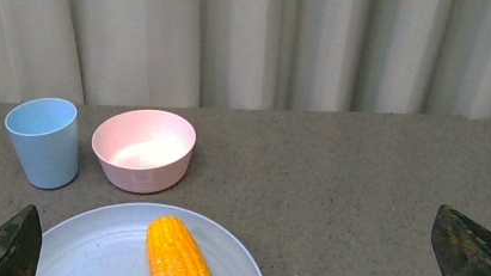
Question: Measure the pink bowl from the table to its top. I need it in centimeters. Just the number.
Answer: 4

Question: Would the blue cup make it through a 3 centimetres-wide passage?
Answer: no

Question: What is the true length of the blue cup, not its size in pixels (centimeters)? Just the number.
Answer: 10

